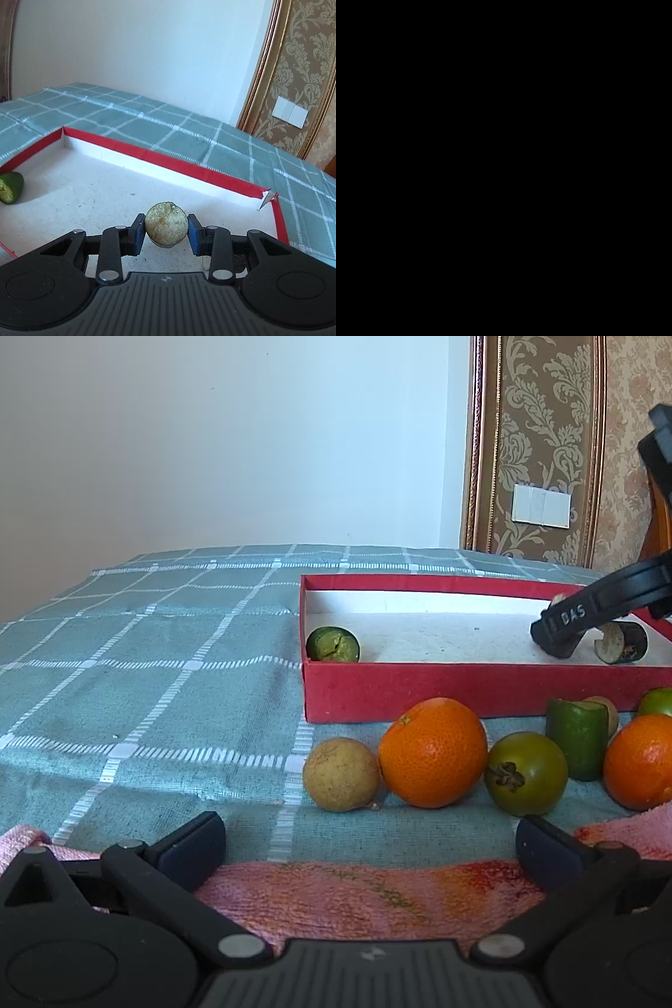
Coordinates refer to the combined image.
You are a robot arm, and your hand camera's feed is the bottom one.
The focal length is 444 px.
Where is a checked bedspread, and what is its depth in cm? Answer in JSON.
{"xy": [87, 704], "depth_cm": 22.9}
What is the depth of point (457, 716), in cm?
16.1
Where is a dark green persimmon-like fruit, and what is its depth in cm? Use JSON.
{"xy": [527, 773], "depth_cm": 15.6}
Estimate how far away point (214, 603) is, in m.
0.40
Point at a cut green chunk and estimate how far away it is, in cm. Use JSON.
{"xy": [576, 738], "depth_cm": 18.4}
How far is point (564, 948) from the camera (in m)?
0.06
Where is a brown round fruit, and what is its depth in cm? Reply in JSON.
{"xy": [342, 773], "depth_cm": 15.8}
